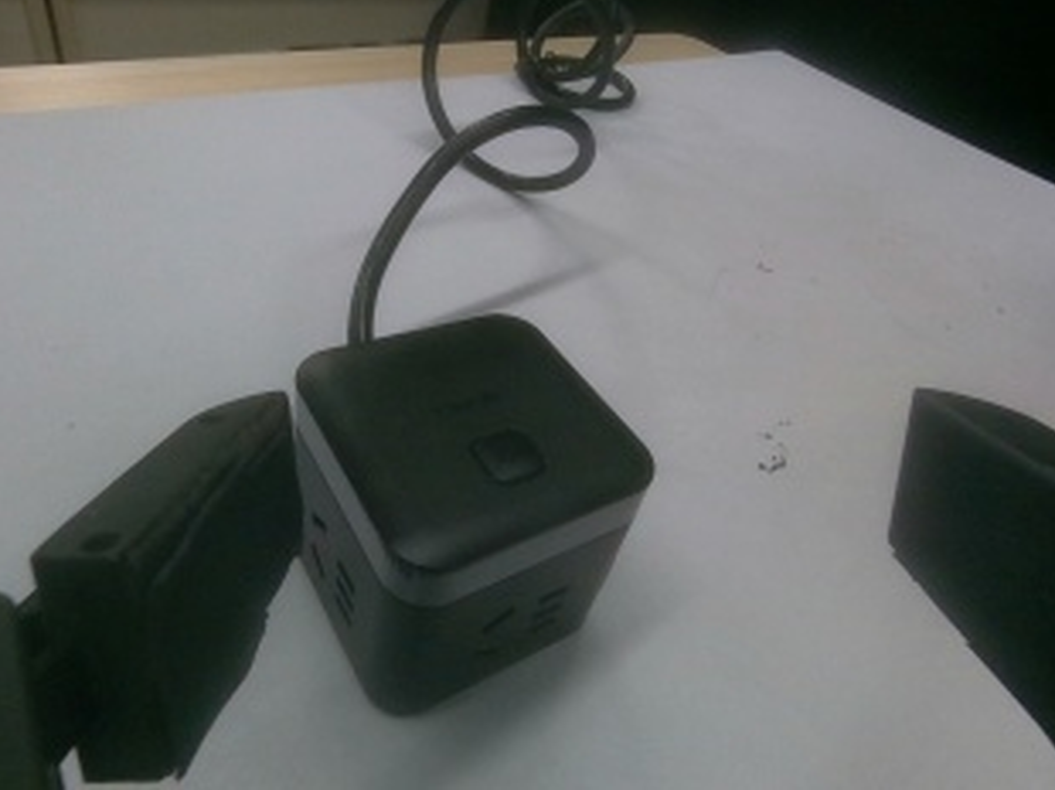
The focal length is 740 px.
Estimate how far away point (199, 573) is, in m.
0.06
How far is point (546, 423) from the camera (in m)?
0.15
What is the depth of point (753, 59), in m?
0.60
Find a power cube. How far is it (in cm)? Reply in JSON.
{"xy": [467, 502], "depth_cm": 13.4}
